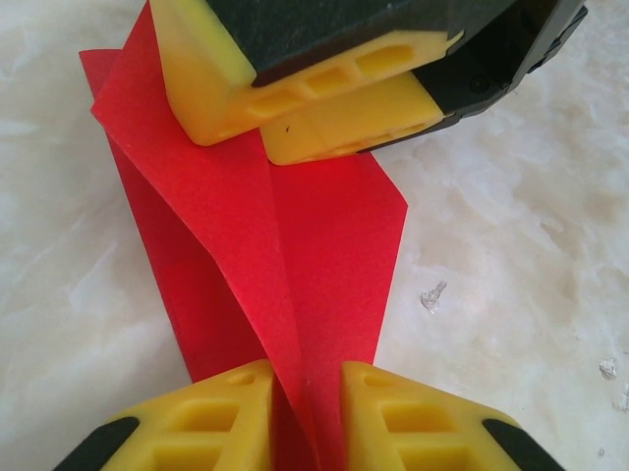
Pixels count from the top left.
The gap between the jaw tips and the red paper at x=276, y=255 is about 0.032 m.
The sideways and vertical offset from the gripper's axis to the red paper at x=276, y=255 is 0.009 m to the left and 0.023 m up.
